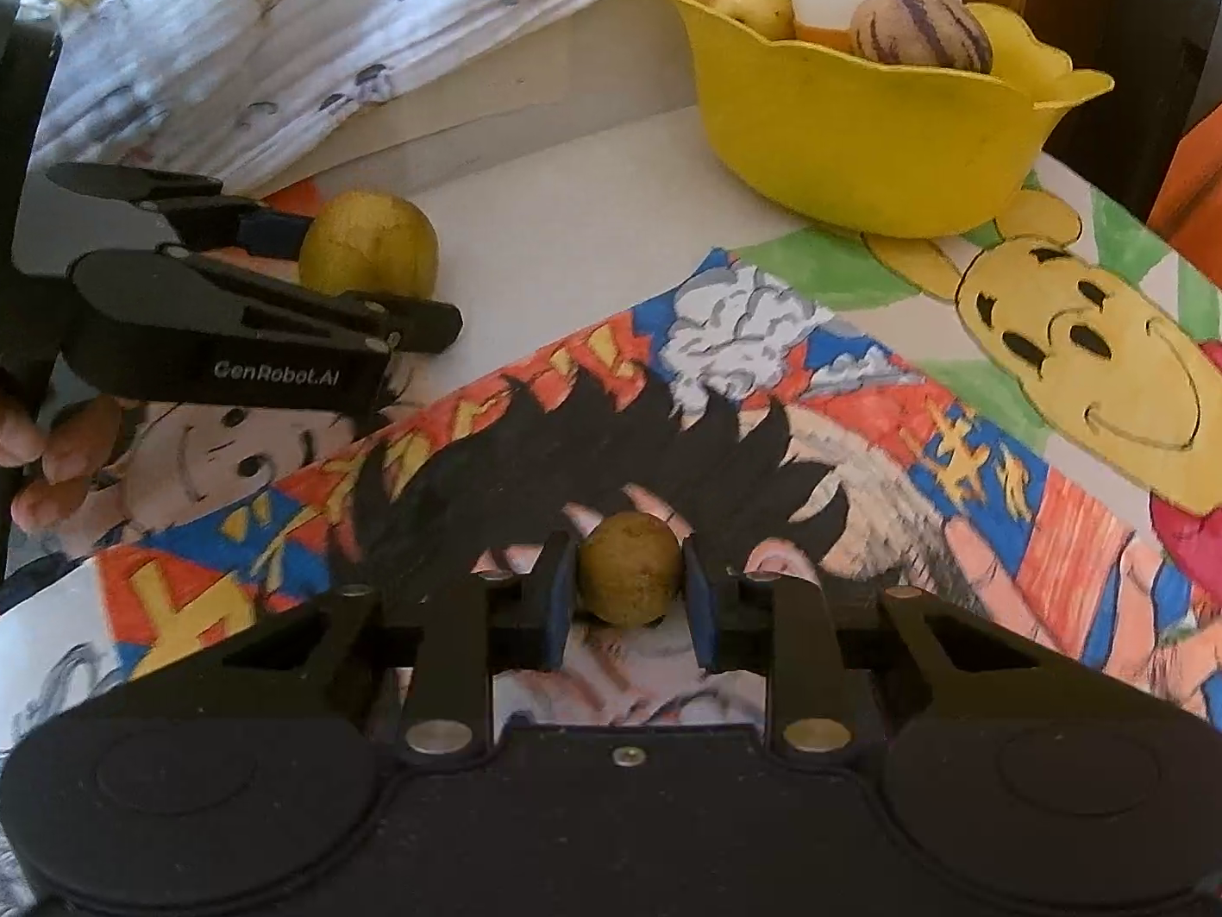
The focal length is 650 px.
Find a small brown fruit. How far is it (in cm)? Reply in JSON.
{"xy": [629, 557], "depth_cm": 13.1}
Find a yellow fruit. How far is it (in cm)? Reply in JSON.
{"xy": [370, 242], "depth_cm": 19.9}
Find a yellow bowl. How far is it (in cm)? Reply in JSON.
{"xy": [849, 141], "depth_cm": 22.4}
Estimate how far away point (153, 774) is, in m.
0.040
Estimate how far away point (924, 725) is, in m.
0.054
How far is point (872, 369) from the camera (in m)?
0.205
